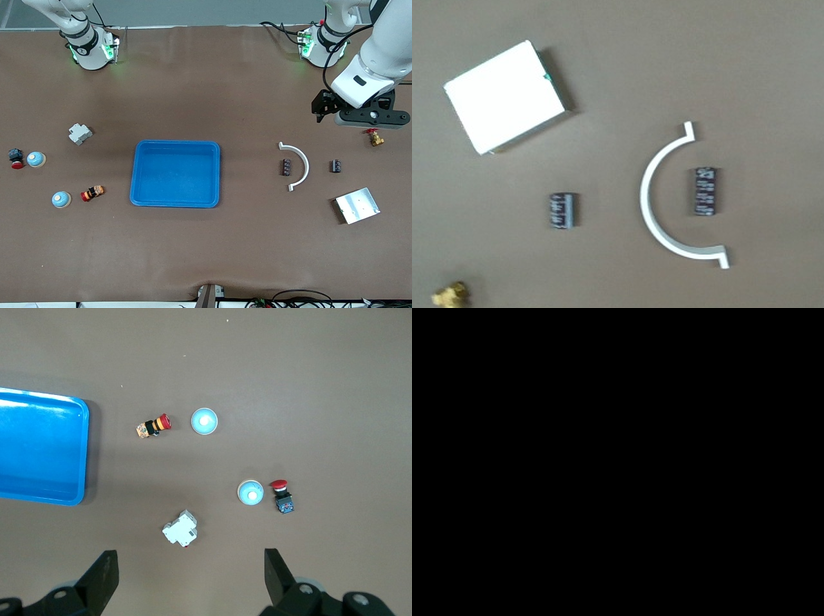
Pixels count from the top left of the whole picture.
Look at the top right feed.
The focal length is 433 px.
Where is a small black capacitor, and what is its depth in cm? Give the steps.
Position in the image: (566, 209)
Opposite edges: (562, 193), (562, 228)
Size in the image = 228 − 193 = 35 px
True size ≈ 4.8 cm
Depth = focal length × true size ÷ size in the image = 433 × 4.8 ÷ 35 = 59.4 cm
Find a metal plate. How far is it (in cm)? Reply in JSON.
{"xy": [506, 97], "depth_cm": 55.2}
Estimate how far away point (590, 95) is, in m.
0.582
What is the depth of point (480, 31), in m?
0.582
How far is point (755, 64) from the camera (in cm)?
56.3
